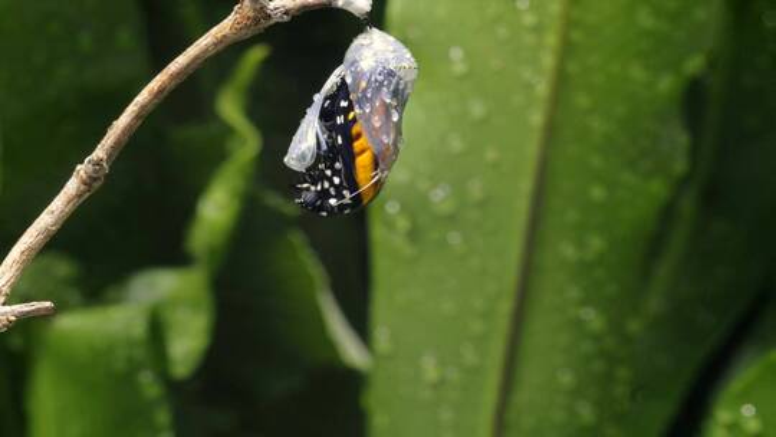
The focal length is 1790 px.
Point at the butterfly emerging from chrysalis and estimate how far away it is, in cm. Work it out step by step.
Location: (354, 127)
Edge pixels: (318, 213), (391, 36)
Apparent size = √((391 − 318)² + (213 − 36)²) = 191 px
True size ≈ 2.8 cm
Distance = focal length × true size / apparent size = 1790 × 2.8 / 191 = 26.2 cm
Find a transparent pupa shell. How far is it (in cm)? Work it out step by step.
Location: (370, 97)
Edge pixels: (303, 170), (404, 46)
Apparent size = √((404 − 303)² + (170 − 46)²) = 160 px
True size ≈ 2.4 cm
Distance = focal length × true size / apparent size = 1790 × 2.4 / 160 = 26.9 cm
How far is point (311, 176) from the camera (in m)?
0.272
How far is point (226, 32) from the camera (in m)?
0.253
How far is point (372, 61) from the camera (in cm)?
26.6
